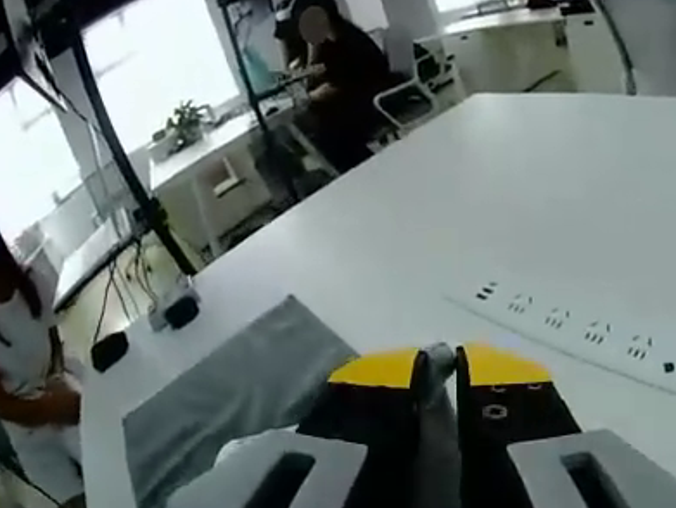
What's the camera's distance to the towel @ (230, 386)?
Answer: 40 centimeters
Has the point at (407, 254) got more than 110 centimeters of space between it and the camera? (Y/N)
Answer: N
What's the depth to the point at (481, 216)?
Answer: 46 centimeters
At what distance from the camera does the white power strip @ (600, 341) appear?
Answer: 24 centimeters
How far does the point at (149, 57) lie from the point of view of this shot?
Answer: 349 centimeters
